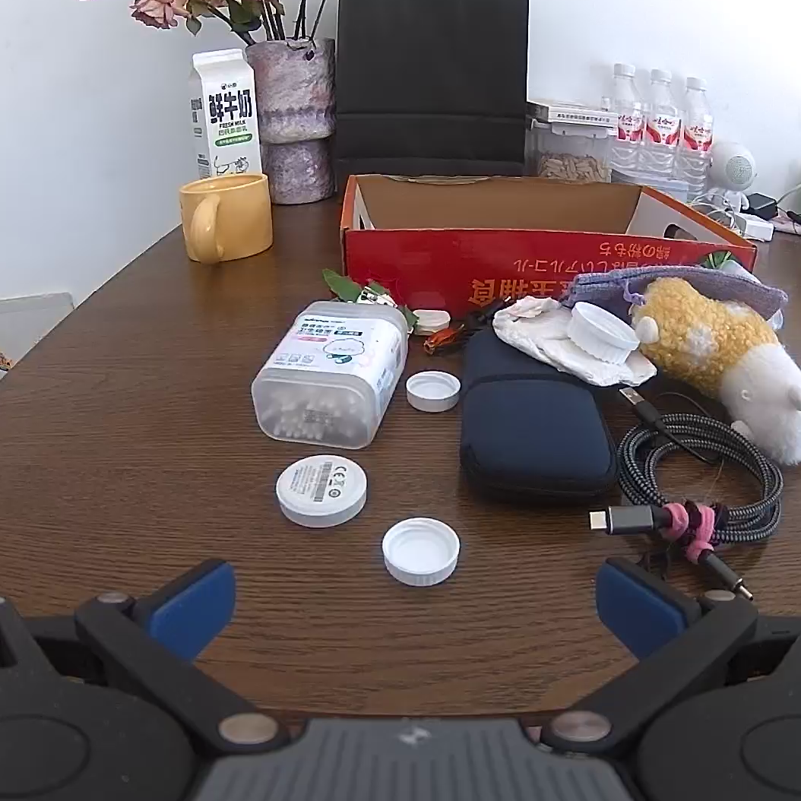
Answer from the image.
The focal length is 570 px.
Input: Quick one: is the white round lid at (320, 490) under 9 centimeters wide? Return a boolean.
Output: true
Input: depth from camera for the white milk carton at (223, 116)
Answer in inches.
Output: 24.3 inches
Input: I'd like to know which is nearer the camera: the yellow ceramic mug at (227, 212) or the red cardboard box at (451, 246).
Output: the red cardboard box
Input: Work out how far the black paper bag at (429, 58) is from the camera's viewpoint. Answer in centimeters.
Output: 63.0 centimeters
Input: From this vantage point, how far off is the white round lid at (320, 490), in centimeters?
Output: 24.5 centimeters
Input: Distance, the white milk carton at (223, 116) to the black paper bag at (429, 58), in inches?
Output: 10.9 inches
